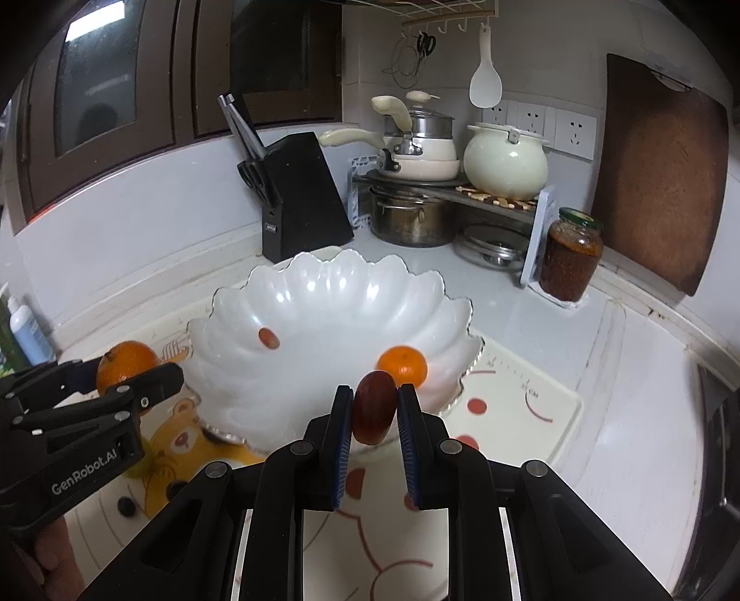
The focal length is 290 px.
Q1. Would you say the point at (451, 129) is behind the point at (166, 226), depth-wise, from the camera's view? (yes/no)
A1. Yes

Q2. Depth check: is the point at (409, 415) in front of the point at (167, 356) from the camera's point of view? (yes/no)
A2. Yes

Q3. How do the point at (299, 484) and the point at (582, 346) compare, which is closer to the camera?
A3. The point at (299, 484)

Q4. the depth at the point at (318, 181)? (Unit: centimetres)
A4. Around 45.1 centimetres

